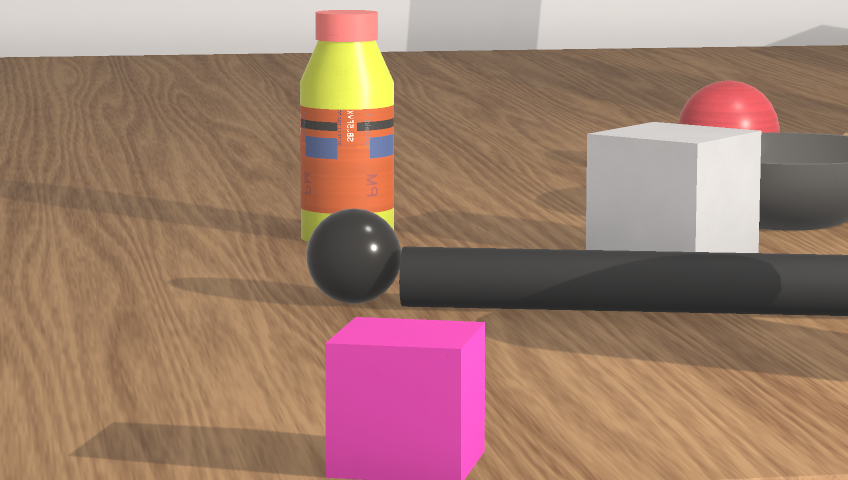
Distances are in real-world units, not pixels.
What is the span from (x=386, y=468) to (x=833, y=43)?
5.116 ft

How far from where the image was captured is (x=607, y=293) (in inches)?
40.63

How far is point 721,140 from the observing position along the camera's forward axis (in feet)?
3.75

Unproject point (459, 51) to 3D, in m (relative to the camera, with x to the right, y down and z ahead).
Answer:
(0.031, -0.164, 2.208)

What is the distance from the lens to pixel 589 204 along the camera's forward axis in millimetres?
1166

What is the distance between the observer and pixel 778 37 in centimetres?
226.2

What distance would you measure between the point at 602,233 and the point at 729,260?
14.0 centimetres

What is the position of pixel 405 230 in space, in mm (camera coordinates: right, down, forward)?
(-9, -5, 1252)

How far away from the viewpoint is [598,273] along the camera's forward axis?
1.03 m

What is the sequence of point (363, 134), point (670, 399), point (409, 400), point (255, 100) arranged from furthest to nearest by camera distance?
point (255, 100), point (363, 134), point (670, 399), point (409, 400)

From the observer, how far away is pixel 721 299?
1028 millimetres

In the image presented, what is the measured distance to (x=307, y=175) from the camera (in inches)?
47.75

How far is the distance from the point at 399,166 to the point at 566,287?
458 millimetres

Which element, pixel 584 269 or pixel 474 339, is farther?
pixel 584 269

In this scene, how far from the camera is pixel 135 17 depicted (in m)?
2.16

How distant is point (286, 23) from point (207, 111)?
0.44 m

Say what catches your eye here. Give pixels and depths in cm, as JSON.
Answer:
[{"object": "bottle", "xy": [346, 121], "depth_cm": 119.9}, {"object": "ball", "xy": [353, 256], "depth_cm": 104.2}]

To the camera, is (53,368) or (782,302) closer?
(53,368)
